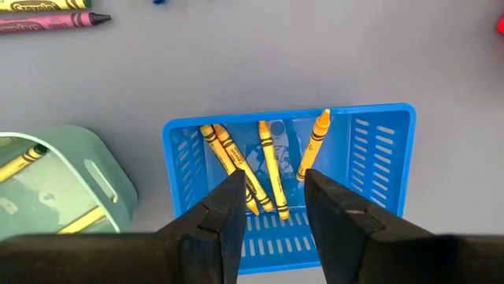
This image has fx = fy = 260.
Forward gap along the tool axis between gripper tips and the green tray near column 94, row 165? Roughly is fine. 54 millimeters
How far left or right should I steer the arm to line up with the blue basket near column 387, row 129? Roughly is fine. right 80 millimeters
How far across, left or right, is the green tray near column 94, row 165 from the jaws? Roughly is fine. left 115 millimeters
